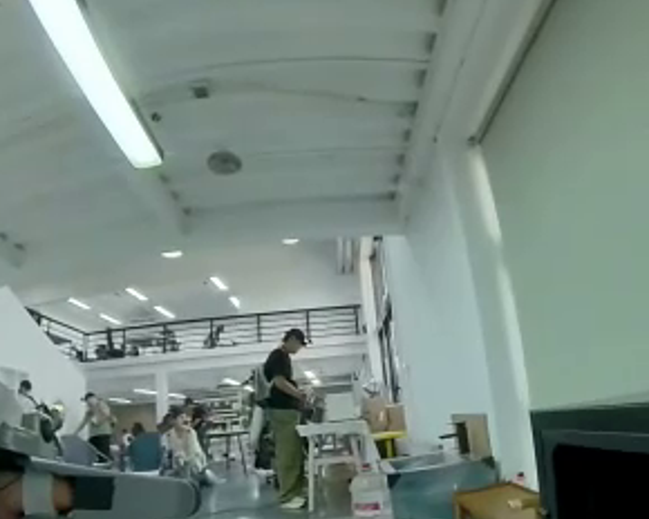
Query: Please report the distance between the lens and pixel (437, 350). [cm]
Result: Roughly 210cm.
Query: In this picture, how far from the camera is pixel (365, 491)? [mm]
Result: Roughly 1871mm.
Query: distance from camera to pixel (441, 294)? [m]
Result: Roughly 2.02m.
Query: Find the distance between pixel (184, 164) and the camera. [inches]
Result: Roughly 96in.
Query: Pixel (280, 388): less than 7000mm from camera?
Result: Yes.
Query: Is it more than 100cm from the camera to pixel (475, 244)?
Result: Yes.
